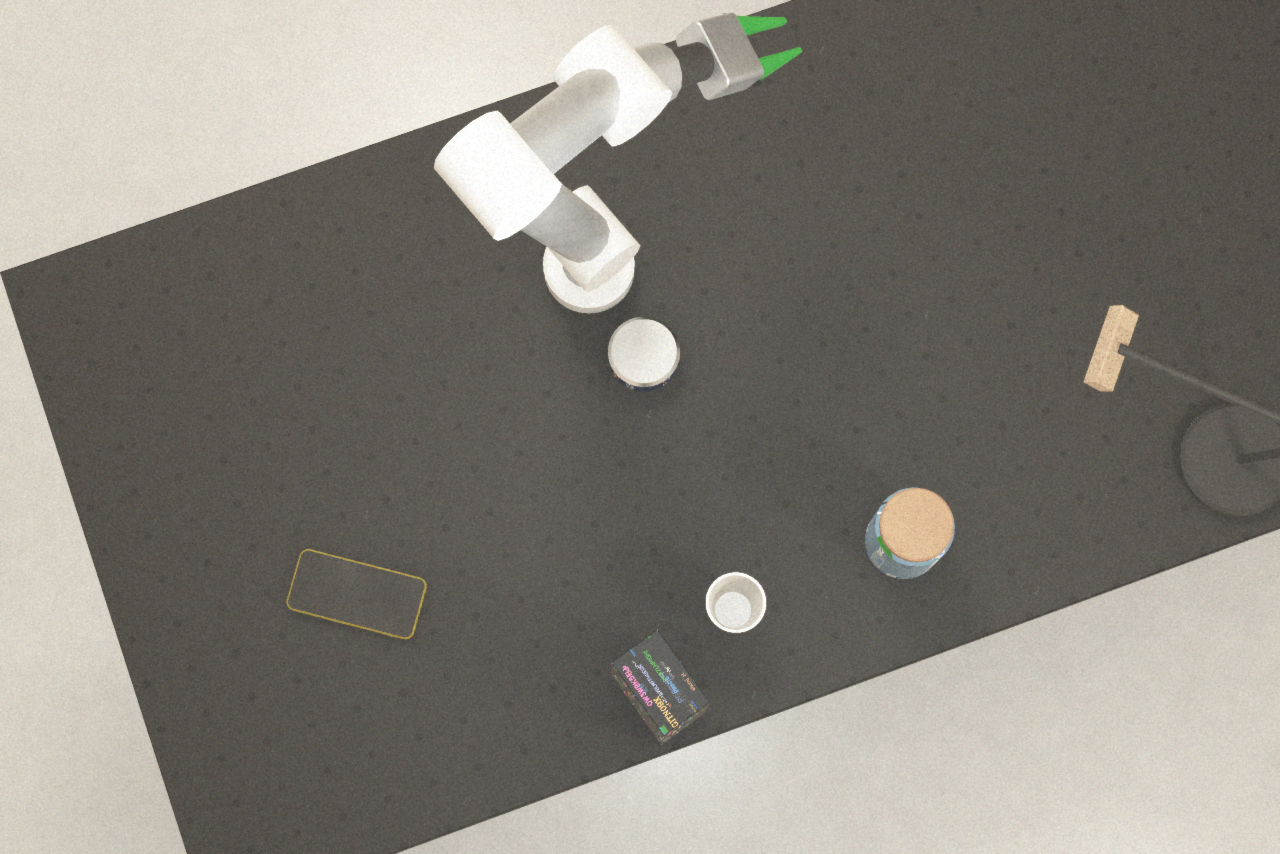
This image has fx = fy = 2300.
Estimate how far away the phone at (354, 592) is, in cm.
268.6
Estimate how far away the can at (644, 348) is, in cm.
273.5
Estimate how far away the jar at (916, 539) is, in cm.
253.6
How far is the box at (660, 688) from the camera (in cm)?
251.8
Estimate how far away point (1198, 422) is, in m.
2.716
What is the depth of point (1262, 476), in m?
2.704
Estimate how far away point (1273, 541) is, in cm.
349.8
